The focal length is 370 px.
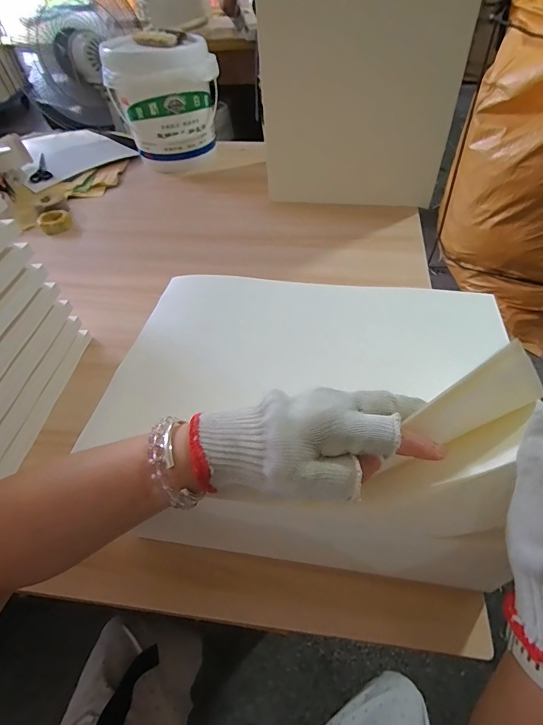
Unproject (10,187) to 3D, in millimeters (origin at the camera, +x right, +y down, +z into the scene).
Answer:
(-616, -415, 935)

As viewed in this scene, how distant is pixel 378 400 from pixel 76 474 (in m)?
0.208

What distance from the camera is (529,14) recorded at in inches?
48.54

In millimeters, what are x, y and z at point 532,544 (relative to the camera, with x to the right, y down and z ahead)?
(139, 97, 188)

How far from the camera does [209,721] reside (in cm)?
91.0

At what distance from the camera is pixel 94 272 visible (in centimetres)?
76.5

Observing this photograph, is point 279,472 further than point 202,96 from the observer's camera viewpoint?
No

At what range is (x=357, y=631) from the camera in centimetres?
35.4

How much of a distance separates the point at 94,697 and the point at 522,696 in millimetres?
589

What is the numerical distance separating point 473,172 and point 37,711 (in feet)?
7.049

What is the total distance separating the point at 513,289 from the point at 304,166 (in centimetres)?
114.4

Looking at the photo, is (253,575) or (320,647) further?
(320,647)

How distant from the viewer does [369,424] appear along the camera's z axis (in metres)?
0.227

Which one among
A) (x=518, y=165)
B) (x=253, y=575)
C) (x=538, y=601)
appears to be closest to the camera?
(x=538, y=601)

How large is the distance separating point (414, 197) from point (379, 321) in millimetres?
542

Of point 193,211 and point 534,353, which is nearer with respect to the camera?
point 193,211

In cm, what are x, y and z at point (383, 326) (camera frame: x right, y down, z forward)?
(12.6, -4.0, 41.1)

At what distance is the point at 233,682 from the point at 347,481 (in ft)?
3.451

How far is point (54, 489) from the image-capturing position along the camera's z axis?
251 mm

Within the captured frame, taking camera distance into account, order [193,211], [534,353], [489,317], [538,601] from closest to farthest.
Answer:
[538,601], [489,317], [193,211], [534,353]

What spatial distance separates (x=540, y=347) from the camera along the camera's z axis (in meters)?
1.461

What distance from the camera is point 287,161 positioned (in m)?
0.818

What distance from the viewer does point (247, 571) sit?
0.410 metres
